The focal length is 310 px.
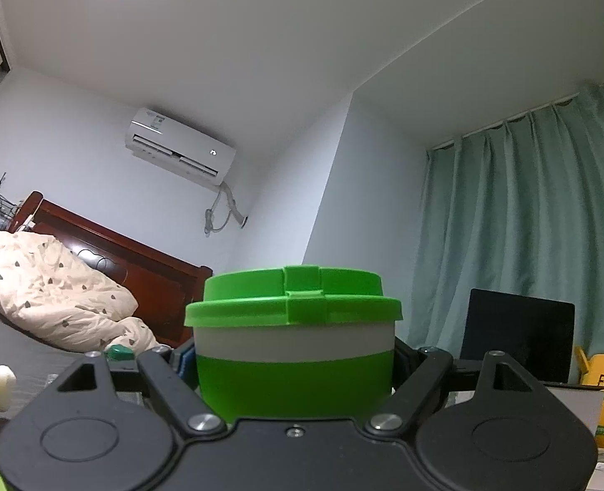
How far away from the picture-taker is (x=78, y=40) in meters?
1.297

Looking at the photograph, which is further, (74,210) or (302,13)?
(74,210)

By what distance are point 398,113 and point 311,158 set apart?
1.726ft

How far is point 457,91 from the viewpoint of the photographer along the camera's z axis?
1.186 metres

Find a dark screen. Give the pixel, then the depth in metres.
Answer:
[518, 334], 0.553 metres

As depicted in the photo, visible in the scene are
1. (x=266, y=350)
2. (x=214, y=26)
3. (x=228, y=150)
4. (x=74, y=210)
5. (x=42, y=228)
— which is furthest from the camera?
(x=228, y=150)

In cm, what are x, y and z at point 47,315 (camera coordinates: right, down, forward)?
(-78.6, 20.7, 69.5)

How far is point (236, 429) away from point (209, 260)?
85.20 inches

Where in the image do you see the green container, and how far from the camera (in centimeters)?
(290, 380), 8.8 centimeters

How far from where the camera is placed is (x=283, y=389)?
0.088 meters

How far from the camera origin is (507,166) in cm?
110.8

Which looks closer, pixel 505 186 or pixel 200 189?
pixel 505 186

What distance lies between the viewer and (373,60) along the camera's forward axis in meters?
1.212

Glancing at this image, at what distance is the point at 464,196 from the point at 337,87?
32.93 inches

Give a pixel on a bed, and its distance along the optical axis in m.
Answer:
[49, 289], 0.858 m

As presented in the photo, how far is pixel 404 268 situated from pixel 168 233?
1547 millimetres

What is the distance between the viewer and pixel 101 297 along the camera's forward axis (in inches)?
40.44

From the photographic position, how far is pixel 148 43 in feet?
4.481

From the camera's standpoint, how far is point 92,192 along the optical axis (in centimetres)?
175.1

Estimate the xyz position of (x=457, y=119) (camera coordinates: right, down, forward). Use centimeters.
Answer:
(80.0, -65.2, 135.3)
